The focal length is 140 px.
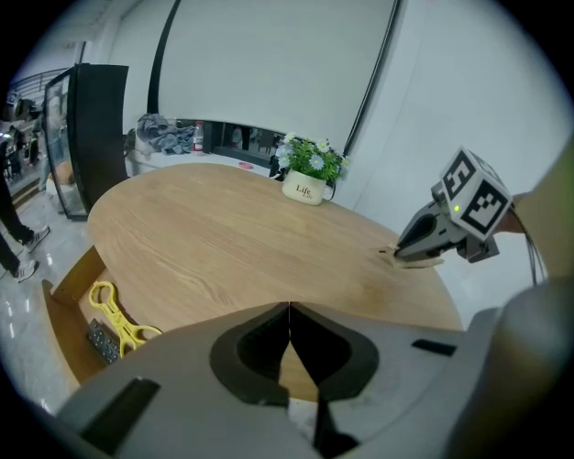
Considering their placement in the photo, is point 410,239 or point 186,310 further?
point 410,239

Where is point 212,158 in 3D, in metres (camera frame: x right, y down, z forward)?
(-0.500, -0.484, 0.806)

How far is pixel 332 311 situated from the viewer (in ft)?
0.280

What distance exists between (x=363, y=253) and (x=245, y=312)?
0.883 ft

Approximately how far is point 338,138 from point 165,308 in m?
0.781

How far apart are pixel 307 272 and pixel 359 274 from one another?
0.101 m

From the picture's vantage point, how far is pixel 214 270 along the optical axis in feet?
0.498

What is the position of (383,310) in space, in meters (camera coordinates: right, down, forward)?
(0.145, 0.120, 0.164)

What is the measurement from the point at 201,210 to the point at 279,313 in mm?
236

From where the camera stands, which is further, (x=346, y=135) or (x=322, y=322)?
(x=346, y=135)

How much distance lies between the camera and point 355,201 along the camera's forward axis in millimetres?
579

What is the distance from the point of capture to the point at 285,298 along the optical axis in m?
0.151

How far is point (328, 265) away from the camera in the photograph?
0.214 meters

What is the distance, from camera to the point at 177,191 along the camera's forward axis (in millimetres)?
266

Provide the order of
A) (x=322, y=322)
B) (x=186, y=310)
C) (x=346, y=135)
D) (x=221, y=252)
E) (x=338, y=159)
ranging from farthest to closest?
1. (x=346, y=135)
2. (x=338, y=159)
3. (x=221, y=252)
4. (x=186, y=310)
5. (x=322, y=322)

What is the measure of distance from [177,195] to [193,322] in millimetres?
270

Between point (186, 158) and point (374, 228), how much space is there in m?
1.076

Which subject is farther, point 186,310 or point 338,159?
point 338,159

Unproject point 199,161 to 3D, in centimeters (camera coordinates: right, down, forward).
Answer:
(-53.4, -41.9, 71.7)

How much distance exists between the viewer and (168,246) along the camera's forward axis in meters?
0.154

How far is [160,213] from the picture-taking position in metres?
0.195

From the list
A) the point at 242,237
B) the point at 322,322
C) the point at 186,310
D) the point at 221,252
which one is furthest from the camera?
the point at 242,237

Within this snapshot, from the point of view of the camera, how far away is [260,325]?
2.68 inches
